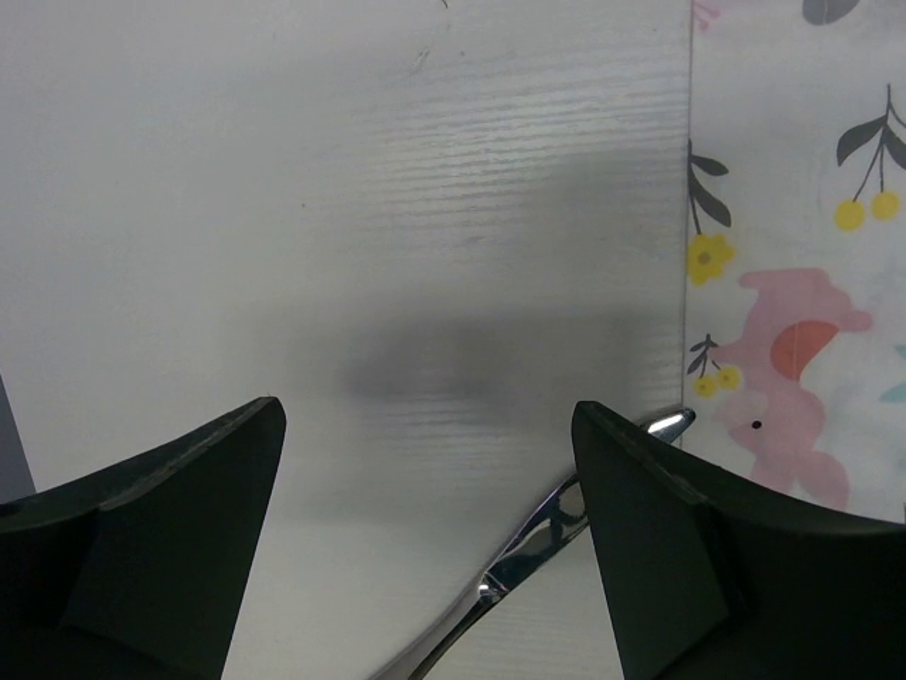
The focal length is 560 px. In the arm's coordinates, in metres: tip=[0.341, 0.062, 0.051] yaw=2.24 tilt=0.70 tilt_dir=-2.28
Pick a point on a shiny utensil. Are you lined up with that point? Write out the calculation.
Shiny utensil: pixel (558, 520)
Spot straight below the gripper: (448, 379)
Gap right in the picture: about 0.038 m
Gap up in the picture: about -0.049 m
Picture right, in the arm's axes = (cos(yaw), sin(yaw)) = (cos(2.24), sin(2.24)) = (-0.620, 0.784)
Picture up, in the arm's axes = (-sin(yaw), cos(yaw)) = (-0.784, -0.620)
Move = gap right * picture right + gap up * picture up = 0.038 * (-0.620, 0.784) + (-0.049) * (-0.784, -0.620) = (0.015, 0.060) m
New position = tip + move = (0.341, 0.062) + (0.015, 0.060) = (0.356, 0.122) m
Length of the move = sqrt(0.015^2 + 0.060^2) = 0.062 m
Lined up (within 0.02 m)? 0.062 >= 0.02, so no
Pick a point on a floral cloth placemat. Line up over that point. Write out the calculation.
Floral cloth placemat: pixel (797, 251)
Spot straight below the gripper: (448, 379)
Gap right in the picture: about 0.100 m
Gap up in the picture: about 0.043 m
Picture right, in the arm's axes = (cos(yaw), sin(yaw)) = (cos(2.24), sin(2.24)) = (-0.620, 0.784)
Picture up, in the arm's axes = (-sin(yaw), cos(yaw)) = (-0.784, -0.620)
Move = gap right * picture right + gap up * picture up = 0.100 * (-0.620, 0.784) + 0.043 * (-0.784, -0.620) = (-0.096, 0.052) m
New position = tip + move = (0.341, 0.062) + (-0.096, 0.052) = (0.245, 0.114) m
Length of the move = sqrt((-0.096)^2 + 0.052^2) = 0.109 m
Lined up to begin with (within 0.02 m)? 0.109 >= 0.02, so no
